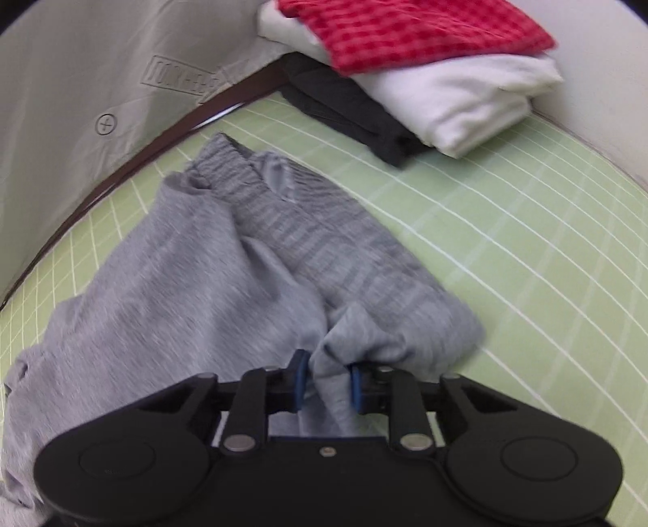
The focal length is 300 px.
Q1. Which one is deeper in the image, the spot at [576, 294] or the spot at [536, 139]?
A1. The spot at [536, 139] is more distant.

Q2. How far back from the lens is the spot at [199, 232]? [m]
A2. Roughly 0.190m.

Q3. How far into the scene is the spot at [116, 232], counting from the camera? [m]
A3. Close to 0.263m.

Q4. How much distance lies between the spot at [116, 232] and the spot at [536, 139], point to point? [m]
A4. Looks like 0.491m.

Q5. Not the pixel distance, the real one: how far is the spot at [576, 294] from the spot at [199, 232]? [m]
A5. ~0.273m

